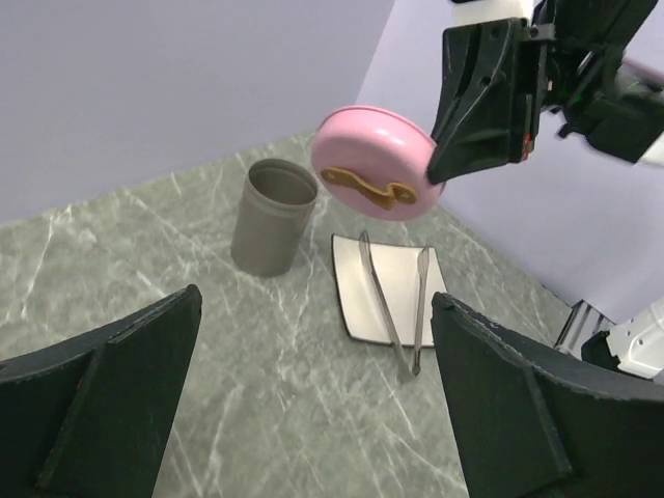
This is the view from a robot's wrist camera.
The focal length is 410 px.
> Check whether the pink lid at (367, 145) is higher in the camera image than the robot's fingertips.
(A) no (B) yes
B
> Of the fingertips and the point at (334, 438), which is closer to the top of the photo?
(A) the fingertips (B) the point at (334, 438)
A
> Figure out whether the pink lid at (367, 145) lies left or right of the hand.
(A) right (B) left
A
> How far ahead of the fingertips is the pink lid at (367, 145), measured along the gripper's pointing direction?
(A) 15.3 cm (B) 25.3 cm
A
